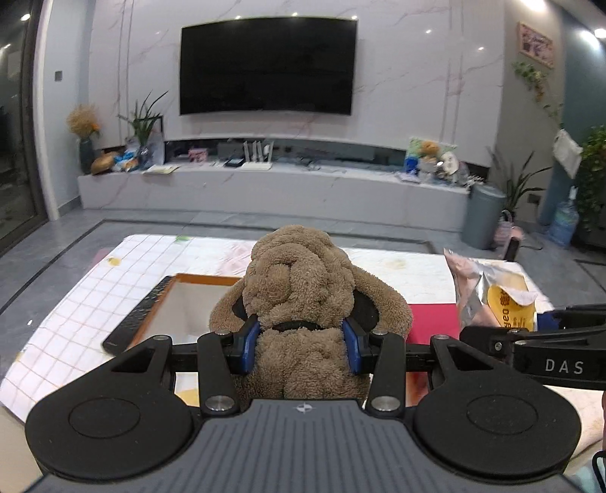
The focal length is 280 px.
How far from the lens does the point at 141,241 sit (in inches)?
26.32

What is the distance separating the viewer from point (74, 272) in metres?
1.188

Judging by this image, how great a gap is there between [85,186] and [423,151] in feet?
8.904

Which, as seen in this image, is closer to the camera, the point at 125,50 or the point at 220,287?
the point at 220,287

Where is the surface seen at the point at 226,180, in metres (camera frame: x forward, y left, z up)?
(1.776, 0.524, 0.495)

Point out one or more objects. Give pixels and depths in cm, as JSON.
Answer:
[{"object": "black remote", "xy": [132, 322], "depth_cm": 40.0}, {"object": "plush dog", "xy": [303, 299], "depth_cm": 13.0}, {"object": "table", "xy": [76, 303], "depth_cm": 42.4}, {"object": "open box", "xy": [189, 303], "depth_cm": 39.5}]

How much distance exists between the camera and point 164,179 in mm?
1788

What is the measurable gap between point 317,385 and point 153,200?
2.152 metres

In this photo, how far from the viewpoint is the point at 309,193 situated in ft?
5.866

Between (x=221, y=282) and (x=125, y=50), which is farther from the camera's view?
(x=125, y=50)

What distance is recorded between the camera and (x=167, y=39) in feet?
4.756

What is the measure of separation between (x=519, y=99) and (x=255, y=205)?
7.303ft

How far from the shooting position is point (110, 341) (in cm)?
35.4

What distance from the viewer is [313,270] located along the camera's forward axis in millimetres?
137

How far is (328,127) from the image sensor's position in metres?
1.789

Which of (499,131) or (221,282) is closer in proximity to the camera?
(221,282)

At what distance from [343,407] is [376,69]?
6.599 ft

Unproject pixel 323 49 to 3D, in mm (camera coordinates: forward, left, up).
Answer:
(1440, -113, 1299)
